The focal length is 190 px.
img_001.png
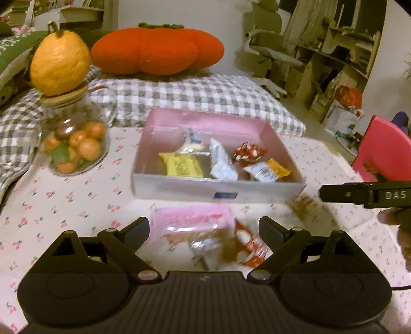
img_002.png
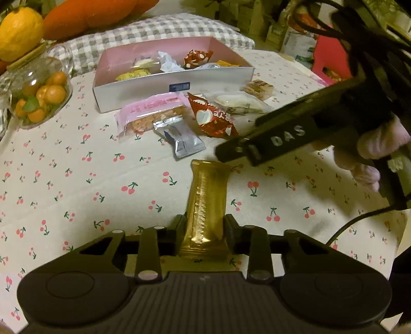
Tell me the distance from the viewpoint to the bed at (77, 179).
About 18.2 centimetres.
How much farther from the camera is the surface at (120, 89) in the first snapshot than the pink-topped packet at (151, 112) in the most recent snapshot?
13.4 centimetres.
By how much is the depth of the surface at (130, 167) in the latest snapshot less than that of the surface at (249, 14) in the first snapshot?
135.9 centimetres.
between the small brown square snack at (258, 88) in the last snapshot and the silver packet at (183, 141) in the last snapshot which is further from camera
The small brown square snack.
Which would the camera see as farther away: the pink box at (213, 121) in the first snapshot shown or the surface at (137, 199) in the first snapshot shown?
The pink box at (213, 121) in the first snapshot shown.
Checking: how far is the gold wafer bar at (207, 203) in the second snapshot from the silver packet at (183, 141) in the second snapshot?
About 7.2 centimetres.
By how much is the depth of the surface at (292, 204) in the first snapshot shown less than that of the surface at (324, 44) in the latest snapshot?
16.4 centimetres.
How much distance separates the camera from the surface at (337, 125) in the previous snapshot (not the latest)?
About 139.0 centimetres.
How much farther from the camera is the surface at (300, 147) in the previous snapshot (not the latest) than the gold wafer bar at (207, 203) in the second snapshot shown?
27.7 centimetres.
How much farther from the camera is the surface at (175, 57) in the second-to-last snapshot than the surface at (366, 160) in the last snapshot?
23.6 centimetres.
